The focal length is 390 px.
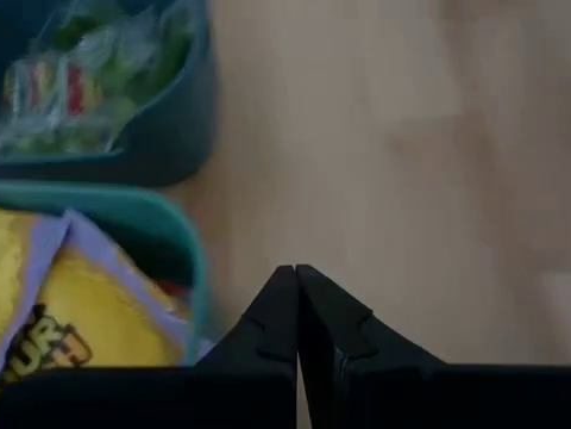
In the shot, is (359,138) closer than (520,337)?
No

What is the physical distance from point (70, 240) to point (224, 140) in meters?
0.100

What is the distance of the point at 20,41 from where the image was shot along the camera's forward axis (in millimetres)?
214

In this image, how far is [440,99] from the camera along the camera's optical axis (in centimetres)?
20.0

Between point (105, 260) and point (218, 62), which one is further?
point (218, 62)

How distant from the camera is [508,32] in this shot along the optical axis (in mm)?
217

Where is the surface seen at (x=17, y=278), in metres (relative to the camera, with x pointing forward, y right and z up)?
(0.112, -0.083, -0.020)

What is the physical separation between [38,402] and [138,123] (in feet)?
0.400

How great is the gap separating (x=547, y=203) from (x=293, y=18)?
17.2 centimetres

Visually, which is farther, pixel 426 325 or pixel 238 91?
pixel 238 91

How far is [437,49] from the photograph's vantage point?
0.216 meters

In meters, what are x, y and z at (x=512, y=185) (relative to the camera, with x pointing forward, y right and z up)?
(0.174, 0.097, 0.013)

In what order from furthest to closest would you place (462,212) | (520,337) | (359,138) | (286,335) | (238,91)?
1. (238,91)
2. (359,138)
3. (462,212)
4. (520,337)
5. (286,335)

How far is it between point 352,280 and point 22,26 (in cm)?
23.2

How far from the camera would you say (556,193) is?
0.170m

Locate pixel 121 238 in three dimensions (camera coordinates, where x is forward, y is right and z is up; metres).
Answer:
(0.134, -0.059, -0.009)

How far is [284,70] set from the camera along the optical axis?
0.719ft

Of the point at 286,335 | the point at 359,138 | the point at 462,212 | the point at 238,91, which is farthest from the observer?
the point at 238,91

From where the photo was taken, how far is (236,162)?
0.631 feet

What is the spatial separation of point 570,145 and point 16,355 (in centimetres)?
22.9

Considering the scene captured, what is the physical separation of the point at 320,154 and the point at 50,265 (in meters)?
0.126

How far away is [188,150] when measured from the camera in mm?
175

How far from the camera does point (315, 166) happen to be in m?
0.187
